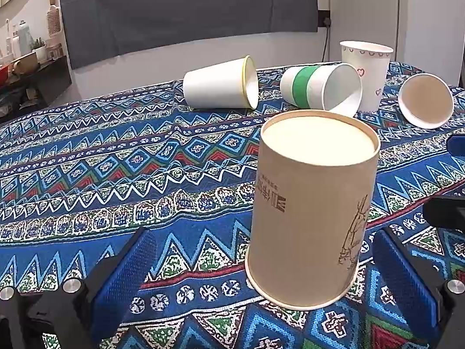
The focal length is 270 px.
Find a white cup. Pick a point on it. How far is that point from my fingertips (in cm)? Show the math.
Where the fingertips would meet: pixel (261, 224), depth ≈ 13.1 cm
White cup: pixel (225, 85), depth ≈ 32.4 cm
Forward = object depth - fingertip depth = 32.4 - 13.1 = 19.3 cm
Right of the fingertips ≈ -4.5 cm
Down from the fingertips ≈ -12.0 cm
Distance = √(forward² + right² + down²) = √(19.3² + (-4.5)² + (-12.0)²) = 23.2 cm
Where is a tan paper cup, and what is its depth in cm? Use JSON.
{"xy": [318, 158], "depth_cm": 9.5}
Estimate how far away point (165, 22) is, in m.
0.971
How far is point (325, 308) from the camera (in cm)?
12.5
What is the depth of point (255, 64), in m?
1.202
